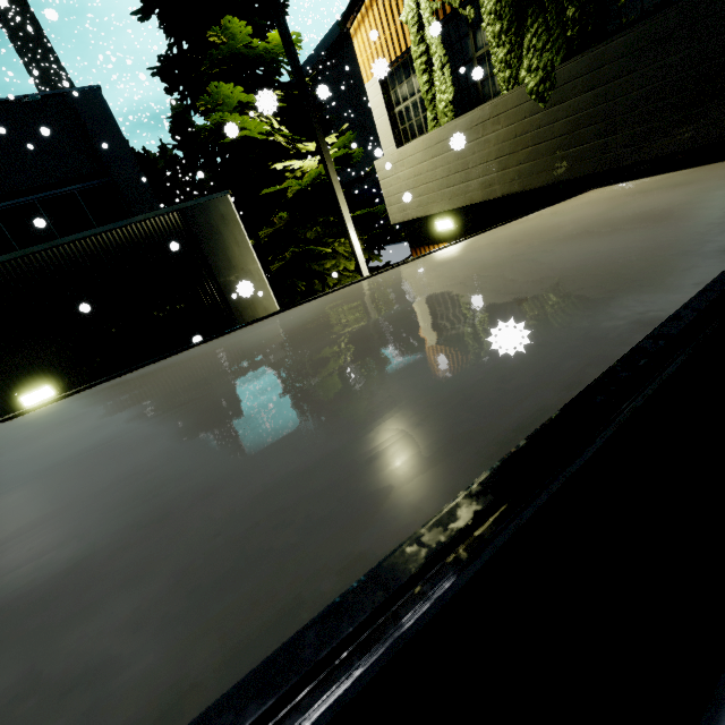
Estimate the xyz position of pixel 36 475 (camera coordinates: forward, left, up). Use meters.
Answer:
(1.37, 1.23, -0.43)

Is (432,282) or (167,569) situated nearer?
(167,569)

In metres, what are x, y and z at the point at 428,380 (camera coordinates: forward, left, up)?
(1.20, -0.22, -0.06)

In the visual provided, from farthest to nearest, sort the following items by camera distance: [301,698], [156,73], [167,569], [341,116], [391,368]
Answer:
1. [341,116]
2. [156,73]
3. [391,368]
4. [167,569]
5. [301,698]

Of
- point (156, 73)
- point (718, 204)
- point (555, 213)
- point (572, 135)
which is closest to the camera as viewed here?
point (718, 204)

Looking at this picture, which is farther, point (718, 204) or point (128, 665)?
point (718, 204)

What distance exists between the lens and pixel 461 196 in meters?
7.31

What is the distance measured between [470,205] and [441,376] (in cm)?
736

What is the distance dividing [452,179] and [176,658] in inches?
322

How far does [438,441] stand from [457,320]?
92 centimetres

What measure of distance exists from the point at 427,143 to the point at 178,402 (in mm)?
7627

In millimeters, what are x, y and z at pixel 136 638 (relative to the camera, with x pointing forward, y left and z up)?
(618, 385, -470)

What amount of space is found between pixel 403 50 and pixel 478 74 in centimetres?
394

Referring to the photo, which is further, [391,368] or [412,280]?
[412,280]

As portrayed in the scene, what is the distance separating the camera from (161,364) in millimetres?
2564

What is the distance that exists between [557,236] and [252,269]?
615 centimetres

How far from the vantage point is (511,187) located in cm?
641

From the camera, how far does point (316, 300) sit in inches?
126

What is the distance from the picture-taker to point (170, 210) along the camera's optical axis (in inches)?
259

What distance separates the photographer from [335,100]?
102 feet

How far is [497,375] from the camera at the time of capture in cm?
110

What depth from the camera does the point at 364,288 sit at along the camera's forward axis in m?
3.12

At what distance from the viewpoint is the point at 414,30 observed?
6.50 metres
